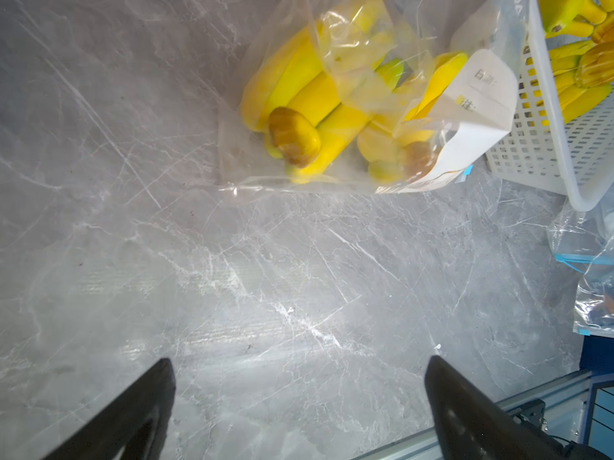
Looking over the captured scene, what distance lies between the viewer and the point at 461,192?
36.6 centimetres

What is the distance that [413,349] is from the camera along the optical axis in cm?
36.3

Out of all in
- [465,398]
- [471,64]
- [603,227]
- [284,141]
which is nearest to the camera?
[465,398]

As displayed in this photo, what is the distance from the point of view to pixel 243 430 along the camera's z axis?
0.894 feet

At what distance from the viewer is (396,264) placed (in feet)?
1.090

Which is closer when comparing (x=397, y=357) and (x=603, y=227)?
(x=397, y=357)

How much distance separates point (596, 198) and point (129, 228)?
48.7 centimetres

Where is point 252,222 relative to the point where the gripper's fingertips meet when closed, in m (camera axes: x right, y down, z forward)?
(-0.052, -0.056, 0.153)

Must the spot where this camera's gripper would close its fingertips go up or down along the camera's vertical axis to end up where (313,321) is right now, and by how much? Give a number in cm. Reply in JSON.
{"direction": "down", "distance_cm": 4.7}

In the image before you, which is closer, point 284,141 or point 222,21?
point 284,141

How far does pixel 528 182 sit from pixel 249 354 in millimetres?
392

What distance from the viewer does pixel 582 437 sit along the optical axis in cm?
63.1

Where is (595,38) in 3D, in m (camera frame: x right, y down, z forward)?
(0.371, -0.232, 0.335)

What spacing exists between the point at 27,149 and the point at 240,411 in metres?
0.278

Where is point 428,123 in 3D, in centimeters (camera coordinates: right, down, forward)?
(7.5, -6.2, 16.1)

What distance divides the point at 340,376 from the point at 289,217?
195mm

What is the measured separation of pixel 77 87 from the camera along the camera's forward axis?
184mm

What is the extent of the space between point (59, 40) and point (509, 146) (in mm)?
455

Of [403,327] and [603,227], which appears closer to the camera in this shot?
[403,327]

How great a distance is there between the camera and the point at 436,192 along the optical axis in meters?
0.345

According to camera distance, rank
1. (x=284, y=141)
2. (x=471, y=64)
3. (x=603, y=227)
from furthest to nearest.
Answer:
(x=603, y=227) > (x=471, y=64) > (x=284, y=141)

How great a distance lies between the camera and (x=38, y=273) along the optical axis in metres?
0.188

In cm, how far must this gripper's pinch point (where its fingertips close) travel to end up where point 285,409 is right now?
24.0

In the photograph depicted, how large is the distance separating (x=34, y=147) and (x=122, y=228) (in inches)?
2.97

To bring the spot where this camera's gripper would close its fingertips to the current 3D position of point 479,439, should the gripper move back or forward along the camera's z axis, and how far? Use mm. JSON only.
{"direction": "back", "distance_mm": 22}

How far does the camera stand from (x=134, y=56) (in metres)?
0.195

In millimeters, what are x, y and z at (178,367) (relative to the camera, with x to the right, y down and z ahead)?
(-119, 119, 238)
